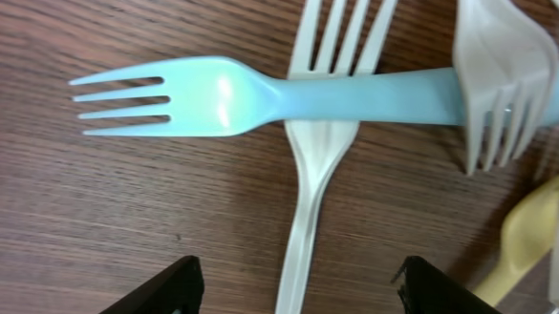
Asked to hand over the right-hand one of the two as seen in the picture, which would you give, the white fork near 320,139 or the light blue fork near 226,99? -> the white fork
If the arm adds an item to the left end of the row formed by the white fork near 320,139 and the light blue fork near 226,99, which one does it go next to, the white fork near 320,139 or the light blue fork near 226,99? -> the light blue fork
